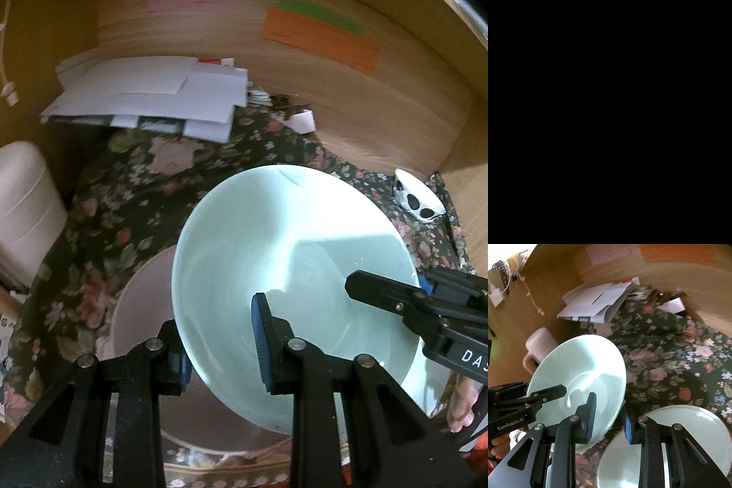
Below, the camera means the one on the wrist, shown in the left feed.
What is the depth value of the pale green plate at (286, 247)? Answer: About 0.153 meters.
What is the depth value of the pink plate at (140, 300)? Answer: About 0.135 meters.
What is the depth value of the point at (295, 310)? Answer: About 0.138 meters.
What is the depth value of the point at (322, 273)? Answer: About 0.152 meters.
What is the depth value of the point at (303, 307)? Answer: About 0.140 meters.
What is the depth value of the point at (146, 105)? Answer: About 0.164 meters.
